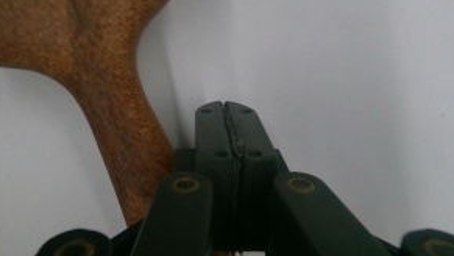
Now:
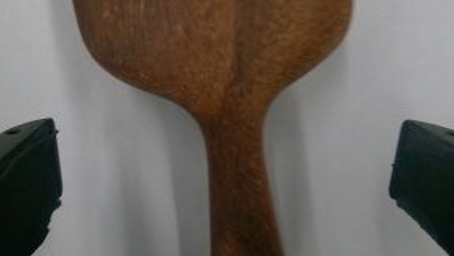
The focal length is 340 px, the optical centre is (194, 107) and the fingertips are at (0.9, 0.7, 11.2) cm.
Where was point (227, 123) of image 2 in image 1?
[88, 78]
